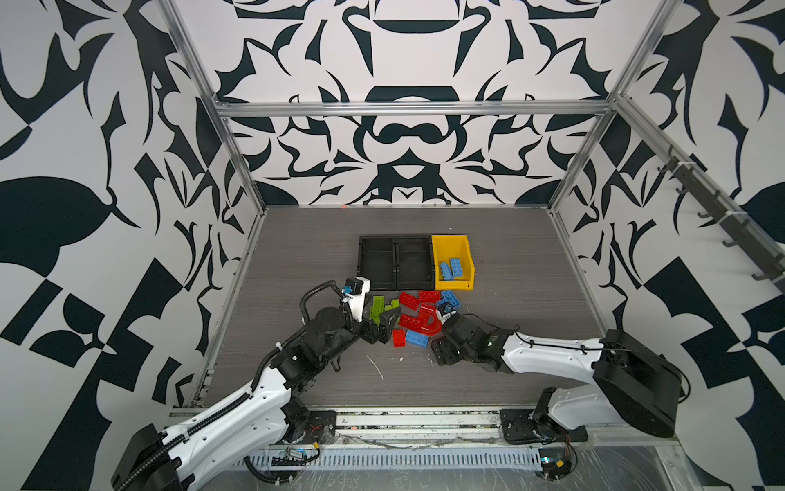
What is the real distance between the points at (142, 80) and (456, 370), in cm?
104.7
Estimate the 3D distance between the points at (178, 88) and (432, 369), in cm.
101.3
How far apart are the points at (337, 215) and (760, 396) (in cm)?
118.7
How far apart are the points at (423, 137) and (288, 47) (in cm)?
47.9
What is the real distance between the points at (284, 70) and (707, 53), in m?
1.031
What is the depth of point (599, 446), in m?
0.732
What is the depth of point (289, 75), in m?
0.893
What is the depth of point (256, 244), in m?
1.189
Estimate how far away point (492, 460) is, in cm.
71.9
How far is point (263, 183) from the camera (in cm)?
121.1
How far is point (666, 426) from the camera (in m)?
0.421
